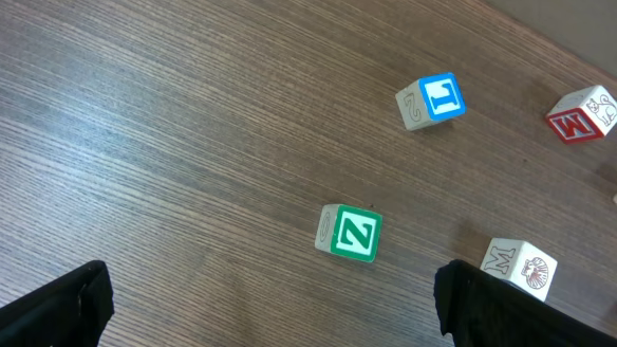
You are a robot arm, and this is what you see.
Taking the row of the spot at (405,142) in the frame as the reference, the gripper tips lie below it.
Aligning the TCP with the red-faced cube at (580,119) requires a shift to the right.
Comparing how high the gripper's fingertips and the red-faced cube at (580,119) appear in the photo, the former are lower.
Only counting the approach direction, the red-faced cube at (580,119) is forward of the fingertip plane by 0.183 meters.
